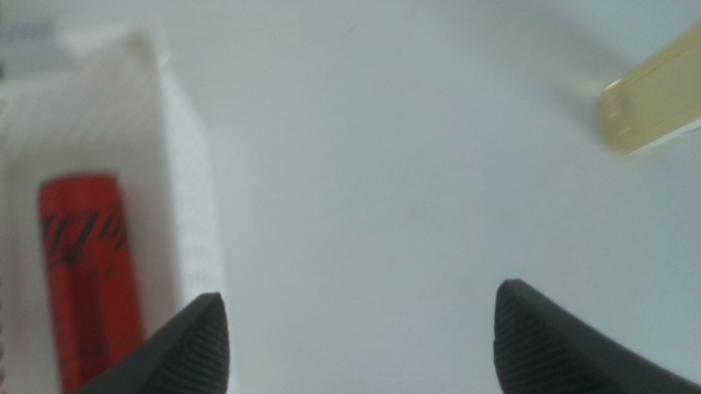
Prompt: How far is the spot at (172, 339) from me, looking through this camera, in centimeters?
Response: 9.1 cm.

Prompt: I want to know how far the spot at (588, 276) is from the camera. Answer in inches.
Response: 15.0 in.

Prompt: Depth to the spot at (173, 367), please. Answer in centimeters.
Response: 8.5 cm.

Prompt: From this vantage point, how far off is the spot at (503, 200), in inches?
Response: 15.5 in.

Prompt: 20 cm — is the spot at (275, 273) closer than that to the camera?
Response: No.

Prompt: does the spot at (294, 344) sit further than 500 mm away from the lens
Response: No.

